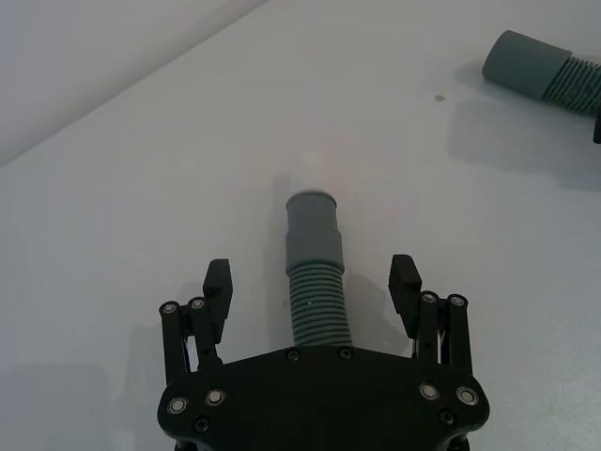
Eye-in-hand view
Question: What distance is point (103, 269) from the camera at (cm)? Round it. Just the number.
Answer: 17

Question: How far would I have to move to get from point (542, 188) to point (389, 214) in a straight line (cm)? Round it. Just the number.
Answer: 9

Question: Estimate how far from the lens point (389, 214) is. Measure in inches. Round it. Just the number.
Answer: 7

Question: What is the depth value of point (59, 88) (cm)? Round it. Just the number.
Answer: 23

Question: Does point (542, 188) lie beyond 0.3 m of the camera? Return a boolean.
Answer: false

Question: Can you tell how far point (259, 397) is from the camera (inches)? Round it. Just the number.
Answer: 4

